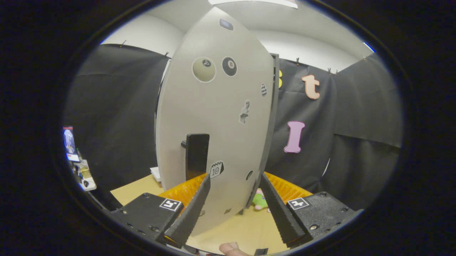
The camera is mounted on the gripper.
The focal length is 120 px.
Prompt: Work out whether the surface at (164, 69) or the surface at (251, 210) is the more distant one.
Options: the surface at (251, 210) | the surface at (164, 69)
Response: the surface at (164, 69)

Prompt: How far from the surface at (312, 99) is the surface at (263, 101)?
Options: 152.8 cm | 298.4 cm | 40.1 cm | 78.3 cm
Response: 78.3 cm

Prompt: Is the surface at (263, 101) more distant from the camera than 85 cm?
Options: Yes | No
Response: No

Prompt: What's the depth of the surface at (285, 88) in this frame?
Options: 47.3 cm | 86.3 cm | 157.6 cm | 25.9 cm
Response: 86.3 cm

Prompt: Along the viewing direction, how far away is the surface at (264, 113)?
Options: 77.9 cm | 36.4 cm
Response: 36.4 cm

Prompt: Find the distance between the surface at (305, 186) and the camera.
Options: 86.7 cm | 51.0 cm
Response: 86.7 cm

